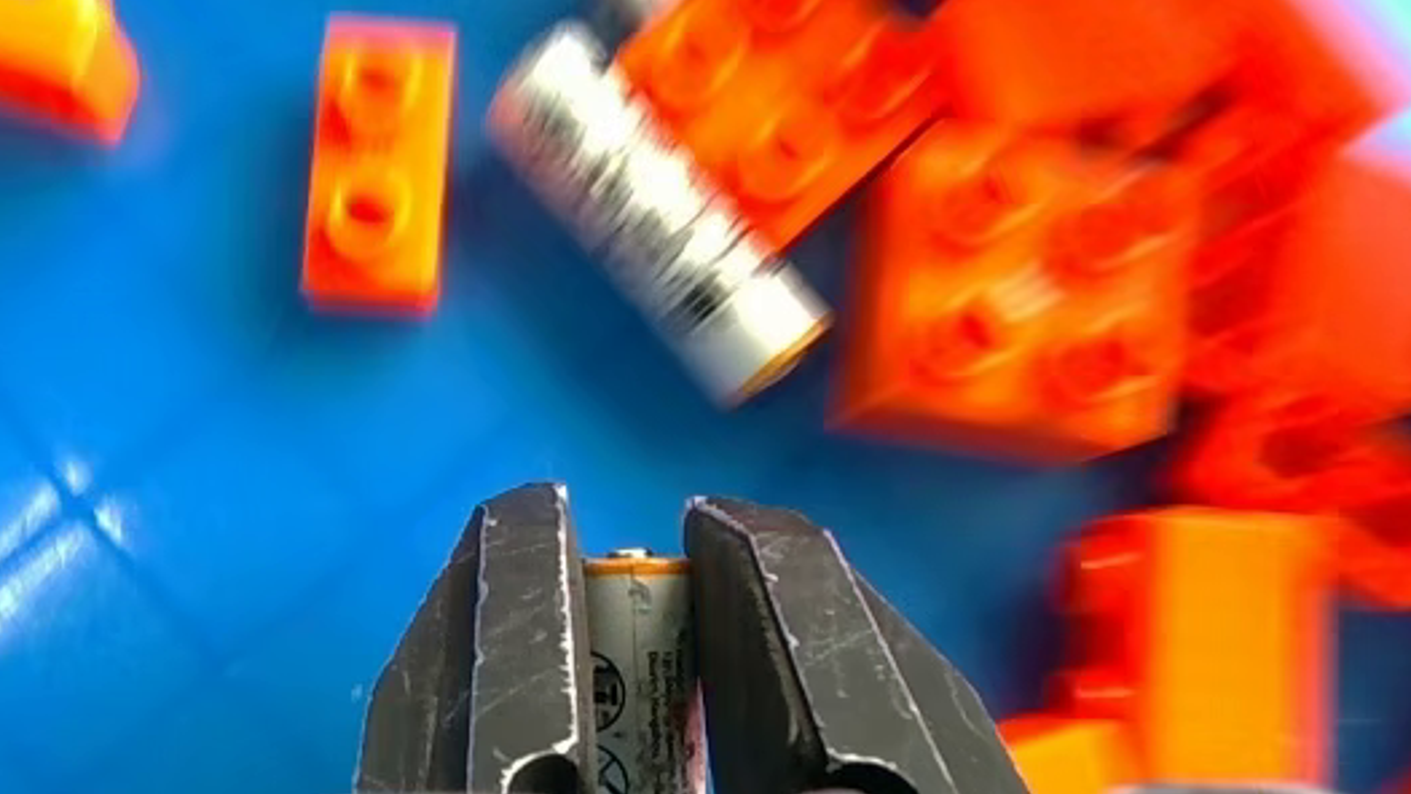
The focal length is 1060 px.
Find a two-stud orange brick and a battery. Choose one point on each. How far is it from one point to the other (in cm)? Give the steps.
Two-stud orange brick: at (384, 103), depth ≈ 14.6 cm
Battery: at (730, 304), depth ≈ 14.0 cm
Gap across the image ≈ 5.5 cm
Depth gap = 14.6 − 14.0 = 0.6 cm
Total distance = √(gap across the image² + depth gap²) = √(5.5² + 0.6²) = 5.5 cm
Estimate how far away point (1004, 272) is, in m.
0.138
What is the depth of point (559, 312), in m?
0.156
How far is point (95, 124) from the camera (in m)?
0.154
